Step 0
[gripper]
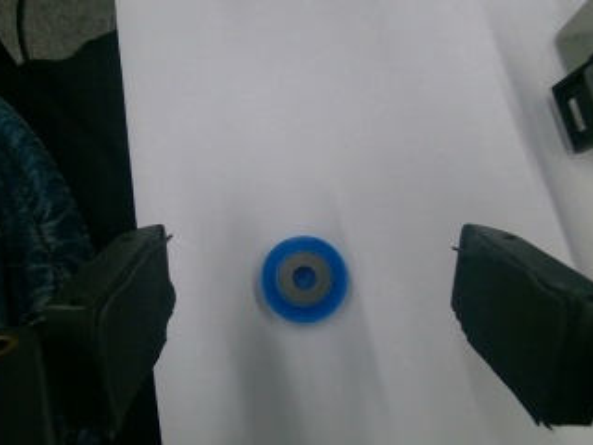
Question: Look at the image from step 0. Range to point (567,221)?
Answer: 15.0cm

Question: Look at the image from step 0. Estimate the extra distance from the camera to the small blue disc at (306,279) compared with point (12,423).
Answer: 9.4cm

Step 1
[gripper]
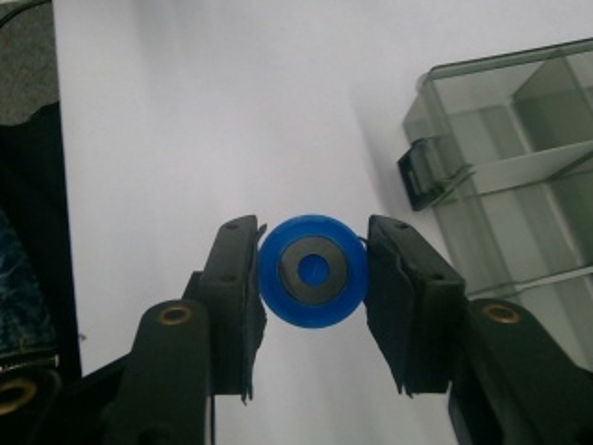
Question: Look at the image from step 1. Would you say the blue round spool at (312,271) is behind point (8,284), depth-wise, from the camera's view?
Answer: no

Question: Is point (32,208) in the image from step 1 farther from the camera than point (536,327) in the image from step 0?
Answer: yes

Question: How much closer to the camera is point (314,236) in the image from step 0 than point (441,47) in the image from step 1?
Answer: 8.6cm

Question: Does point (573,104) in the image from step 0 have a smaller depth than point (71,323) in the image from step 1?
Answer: yes

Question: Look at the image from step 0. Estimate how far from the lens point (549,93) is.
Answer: 16.1cm

